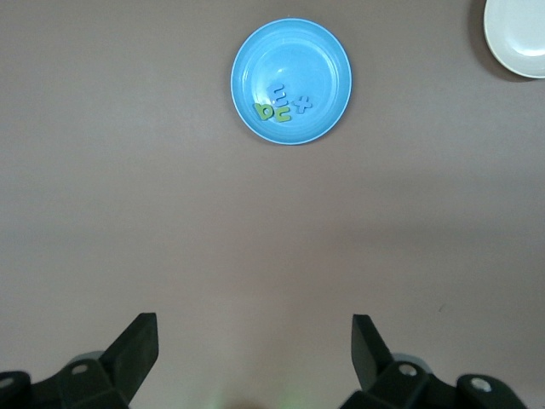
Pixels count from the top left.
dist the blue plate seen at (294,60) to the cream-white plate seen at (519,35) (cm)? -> That's roughly 36.6cm.
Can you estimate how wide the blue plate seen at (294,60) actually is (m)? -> I'd put it at 0.200m.
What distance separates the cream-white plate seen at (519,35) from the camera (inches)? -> Roughly 20.9in.
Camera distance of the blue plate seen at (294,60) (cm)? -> Around 55.4cm.
